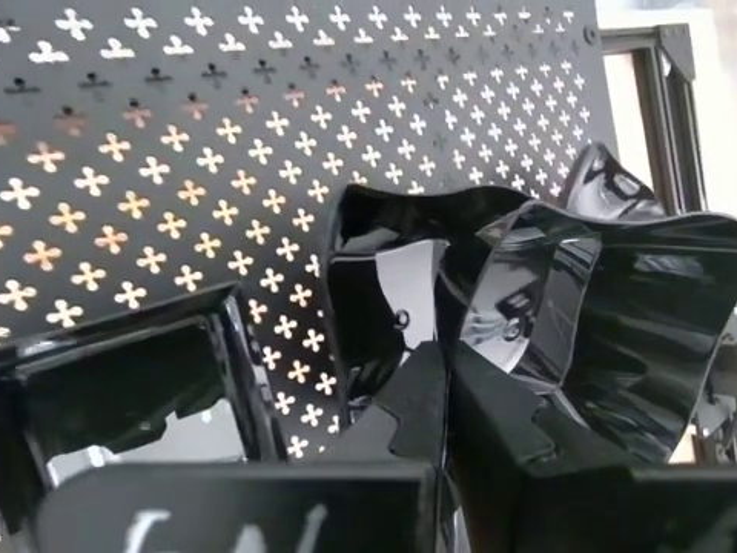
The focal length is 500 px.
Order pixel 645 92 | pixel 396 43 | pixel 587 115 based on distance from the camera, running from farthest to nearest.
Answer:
1. pixel 645 92
2. pixel 587 115
3. pixel 396 43

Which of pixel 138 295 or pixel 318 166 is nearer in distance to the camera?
pixel 138 295

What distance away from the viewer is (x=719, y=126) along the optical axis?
562mm

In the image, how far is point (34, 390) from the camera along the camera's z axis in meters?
0.121

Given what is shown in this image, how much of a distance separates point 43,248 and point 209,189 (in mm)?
45

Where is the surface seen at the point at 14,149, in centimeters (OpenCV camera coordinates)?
(-8.6, -3.1, 12.6)

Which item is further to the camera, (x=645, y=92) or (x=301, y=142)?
(x=645, y=92)

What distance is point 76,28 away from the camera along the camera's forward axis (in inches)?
5.16

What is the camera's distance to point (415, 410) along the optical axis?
0.072 m

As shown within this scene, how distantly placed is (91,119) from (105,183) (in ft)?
0.055

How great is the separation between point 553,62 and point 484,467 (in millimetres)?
212

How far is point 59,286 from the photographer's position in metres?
0.133

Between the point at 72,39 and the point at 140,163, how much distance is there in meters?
0.033

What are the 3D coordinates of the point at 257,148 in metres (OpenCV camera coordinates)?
(-0.035, -0.040, 0.158)

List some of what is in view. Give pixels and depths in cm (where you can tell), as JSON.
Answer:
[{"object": "glossy wavy-edged plate", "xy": [627, 307]}, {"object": "square mini plate", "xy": [120, 383], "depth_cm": 13.0}]

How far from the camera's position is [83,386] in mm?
125

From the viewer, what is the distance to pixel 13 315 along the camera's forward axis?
5.04 inches

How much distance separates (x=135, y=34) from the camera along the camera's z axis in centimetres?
13.8
